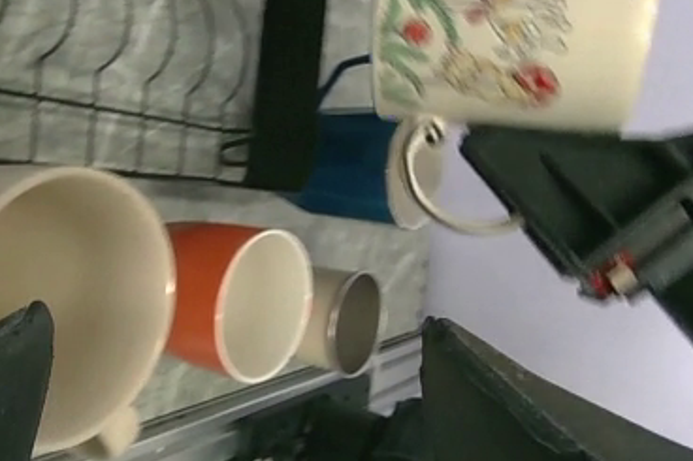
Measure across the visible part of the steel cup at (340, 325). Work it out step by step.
Actual size ≈ 7.0 cm
Edge pixels: (330, 371), (352, 272)
Size in the image = √((352 − 330)² + (371 − 272)²) = 101 px
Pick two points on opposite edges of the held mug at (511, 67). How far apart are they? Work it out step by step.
Actual size ≈ 10.8 cm
Edge pixels: (373, 63), (640, 72)
Size in the image = √((640 − 373)² + (72 − 63)²) = 267 px
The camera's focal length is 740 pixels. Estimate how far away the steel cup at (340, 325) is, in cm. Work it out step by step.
Distance = focal length × actual size / size in the image = 740 × 7.0 / 101 = 51.3 cm
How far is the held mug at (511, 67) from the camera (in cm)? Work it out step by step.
Distance = focal length × actual size / size in the image = 740 × 10.8 / 267 = 29.9 cm
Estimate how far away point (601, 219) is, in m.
0.319
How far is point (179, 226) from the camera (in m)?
0.417
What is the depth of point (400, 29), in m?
0.315
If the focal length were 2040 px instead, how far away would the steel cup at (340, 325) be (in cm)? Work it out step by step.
Distance = focal length × actual size / size in the image = 2040 × 7.0 / 101 = 141.4 cm
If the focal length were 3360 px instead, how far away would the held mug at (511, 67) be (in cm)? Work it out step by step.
Distance = focal length × actual size / size in the image = 3360 × 10.8 / 267 = 135.9 cm
